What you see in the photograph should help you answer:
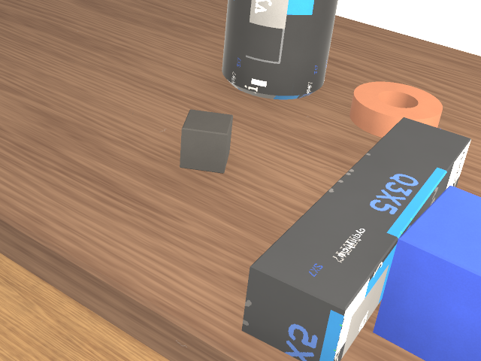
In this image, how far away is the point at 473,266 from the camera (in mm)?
271

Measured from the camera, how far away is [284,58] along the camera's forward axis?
0.514 metres

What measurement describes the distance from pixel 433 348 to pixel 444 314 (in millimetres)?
21

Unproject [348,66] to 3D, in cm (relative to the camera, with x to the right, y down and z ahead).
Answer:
(10.3, -10.8, 62.0)

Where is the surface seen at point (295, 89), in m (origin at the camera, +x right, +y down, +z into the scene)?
(0.045, -0.074, 0.531)

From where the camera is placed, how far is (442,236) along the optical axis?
0.288 m

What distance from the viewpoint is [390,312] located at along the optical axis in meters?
0.302

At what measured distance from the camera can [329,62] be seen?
2.052 ft

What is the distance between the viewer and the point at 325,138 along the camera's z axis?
1.598 feet

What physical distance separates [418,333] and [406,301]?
0.054 ft

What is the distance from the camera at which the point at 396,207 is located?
13.30 inches

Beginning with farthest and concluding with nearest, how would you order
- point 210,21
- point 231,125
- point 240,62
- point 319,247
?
point 210,21 > point 240,62 > point 231,125 > point 319,247

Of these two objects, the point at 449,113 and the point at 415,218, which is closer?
the point at 415,218

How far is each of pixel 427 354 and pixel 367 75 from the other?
355 millimetres

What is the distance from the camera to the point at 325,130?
1.634 feet

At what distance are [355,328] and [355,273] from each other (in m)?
0.030

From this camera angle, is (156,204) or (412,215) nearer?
(412,215)
